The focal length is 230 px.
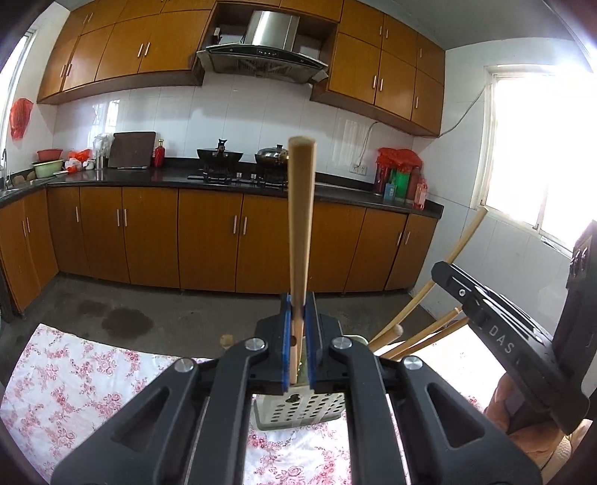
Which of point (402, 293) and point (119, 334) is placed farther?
point (402, 293)

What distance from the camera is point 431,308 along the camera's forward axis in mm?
1663

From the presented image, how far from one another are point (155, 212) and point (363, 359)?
136.5cm

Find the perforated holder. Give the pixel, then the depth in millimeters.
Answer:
[298,410], 227 millimeters

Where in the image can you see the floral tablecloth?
[74,373]

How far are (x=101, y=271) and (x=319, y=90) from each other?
2.020 meters

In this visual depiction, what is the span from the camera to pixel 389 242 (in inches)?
62.80

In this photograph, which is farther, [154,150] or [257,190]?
[154,150]

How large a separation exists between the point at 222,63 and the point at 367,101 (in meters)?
1.061

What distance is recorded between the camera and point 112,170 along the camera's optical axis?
1235mm

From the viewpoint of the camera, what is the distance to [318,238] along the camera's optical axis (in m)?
1.447

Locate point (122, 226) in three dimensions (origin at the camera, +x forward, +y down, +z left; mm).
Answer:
(1092, -102, 1059)

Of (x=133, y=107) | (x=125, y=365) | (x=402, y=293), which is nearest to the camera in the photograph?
(x=125, y=365)

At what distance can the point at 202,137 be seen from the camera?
1.515 meters

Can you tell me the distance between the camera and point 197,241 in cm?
126.1

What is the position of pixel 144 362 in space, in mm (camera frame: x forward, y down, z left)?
(282, 199, 254)

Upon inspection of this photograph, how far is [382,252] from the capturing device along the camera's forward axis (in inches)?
63.64

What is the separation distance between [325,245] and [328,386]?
142.2 cm

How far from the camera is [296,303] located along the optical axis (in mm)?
106
